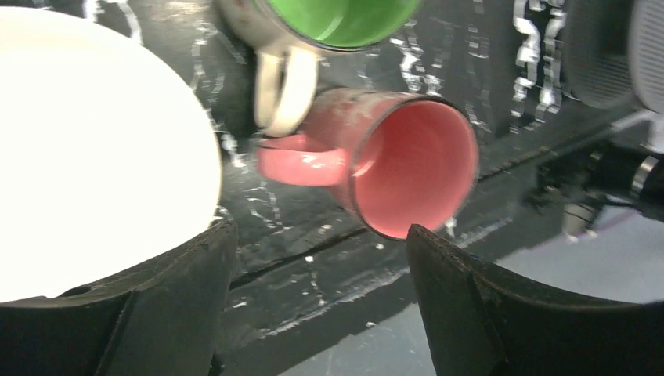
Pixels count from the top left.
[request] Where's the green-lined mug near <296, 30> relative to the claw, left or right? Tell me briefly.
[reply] Easy: left.
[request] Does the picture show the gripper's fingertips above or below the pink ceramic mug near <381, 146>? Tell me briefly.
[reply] The gripper's fingertips appear below the pink ceramic mug near <381, 146> in the picture.
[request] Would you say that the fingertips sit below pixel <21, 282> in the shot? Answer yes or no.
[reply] No.
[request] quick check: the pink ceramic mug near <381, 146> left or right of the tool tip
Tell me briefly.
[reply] Going by the photo, right.
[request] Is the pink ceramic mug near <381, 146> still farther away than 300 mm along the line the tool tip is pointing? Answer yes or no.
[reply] No
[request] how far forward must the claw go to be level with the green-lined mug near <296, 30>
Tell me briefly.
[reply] Estimated 73 mm.
